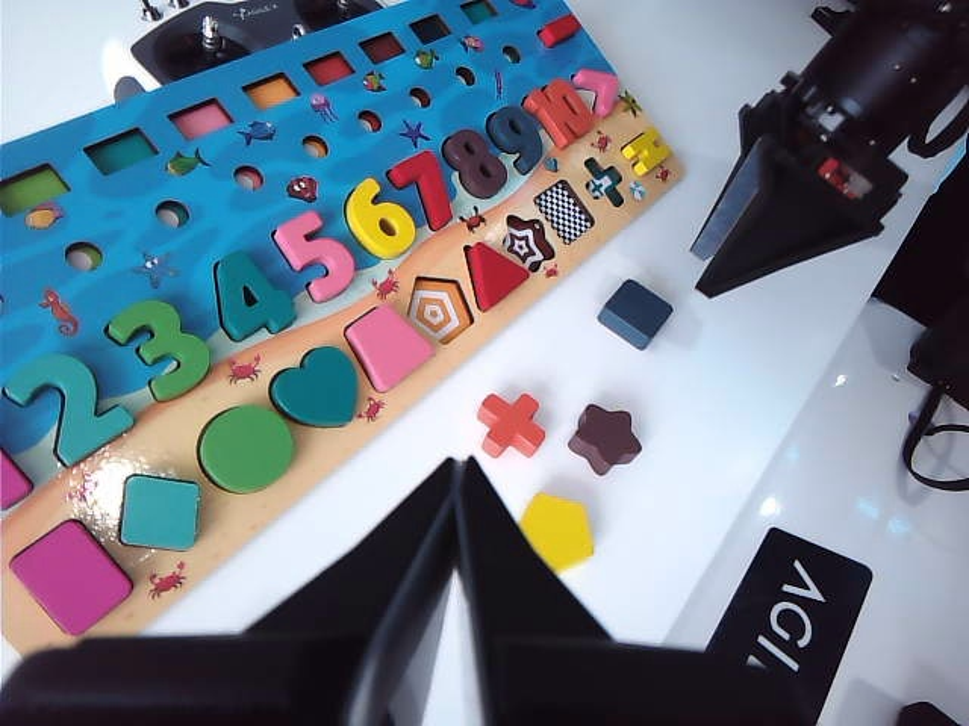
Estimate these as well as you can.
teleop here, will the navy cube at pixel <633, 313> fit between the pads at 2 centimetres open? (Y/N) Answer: N
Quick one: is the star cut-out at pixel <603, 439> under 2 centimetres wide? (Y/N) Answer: N
